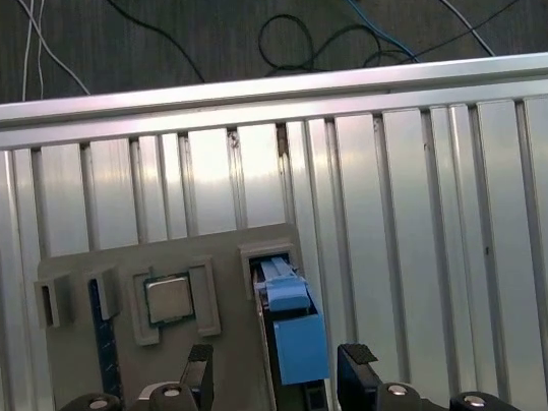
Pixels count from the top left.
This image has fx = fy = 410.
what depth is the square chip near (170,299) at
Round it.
0.30 metres

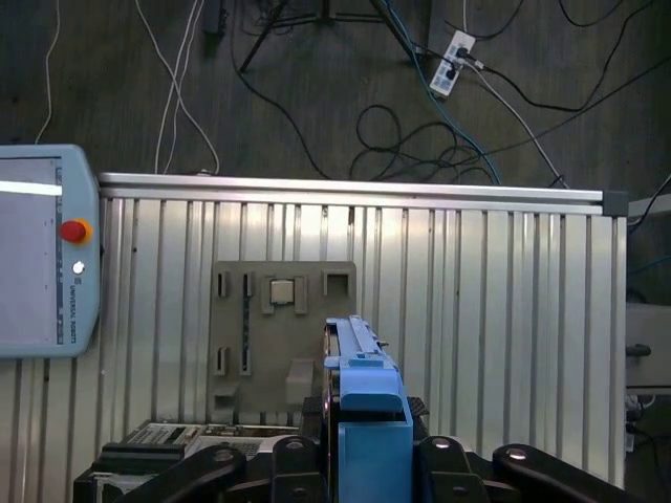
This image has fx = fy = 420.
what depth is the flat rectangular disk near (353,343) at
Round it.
0.17 metres

